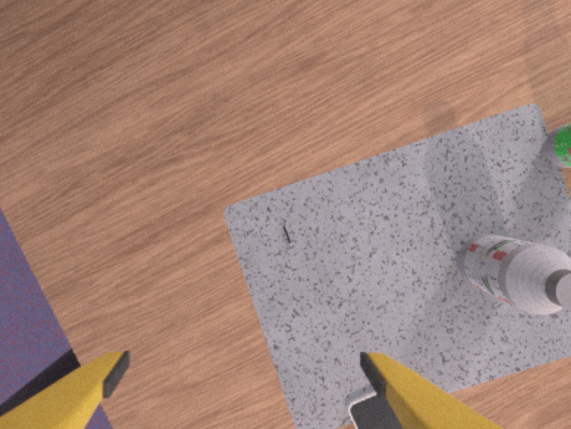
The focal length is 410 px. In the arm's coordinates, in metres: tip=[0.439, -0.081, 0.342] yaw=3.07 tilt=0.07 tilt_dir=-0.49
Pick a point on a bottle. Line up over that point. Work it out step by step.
Bottle: pixel (518, 272)
Spot straight below the gripper: (262, 245)
Gap right in the picture ≈ 0.221 m
Gap up in the picture ≈ -0.007 m
Picture right, in the arm's axes = (cos(yaw), sin(yaw)) = (cos(3.07), sin(3.07)) = (-0.997, 0.072)
Picture up, in the arm's axes = (-sin(yaw), cos(yaw)) = (-0.072, -0.997)
Move = gap right * picture right + gap up * picture up = 0.221 * (-0.997, 0.072) + (-0.007) * (-0.072, -0.997) = (-0.220, 0.023) m
New position = tip + move = (0.439, -0.081) + (-0.220, 0.023) = (0.219, -0.058) m
Distance to move = sqrt((-0.220)^2 + 0.023^2) = 0.221 m
Already lined up (within 0.02 m)? 0.221 >= 0.02, so no
